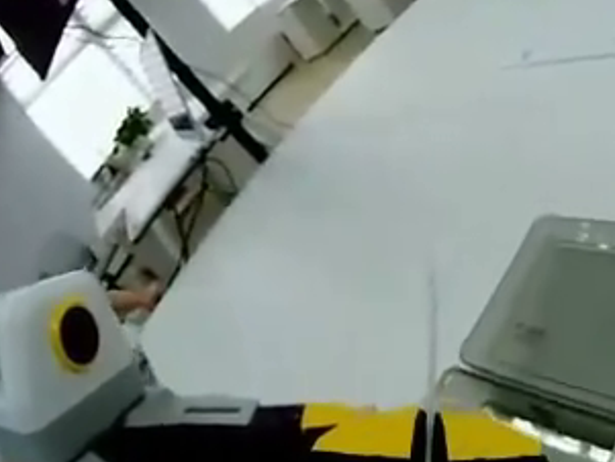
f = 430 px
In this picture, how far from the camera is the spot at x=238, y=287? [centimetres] Approximately 57.0 cm
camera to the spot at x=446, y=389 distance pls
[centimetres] Approximately 21.9 cm
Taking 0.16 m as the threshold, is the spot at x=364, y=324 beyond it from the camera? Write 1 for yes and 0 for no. 1
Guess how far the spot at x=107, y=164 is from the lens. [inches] Approximately 125.8 in
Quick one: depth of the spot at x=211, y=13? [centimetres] Approximately 452.7 cm
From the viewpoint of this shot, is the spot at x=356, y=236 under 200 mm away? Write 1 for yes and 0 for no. 0
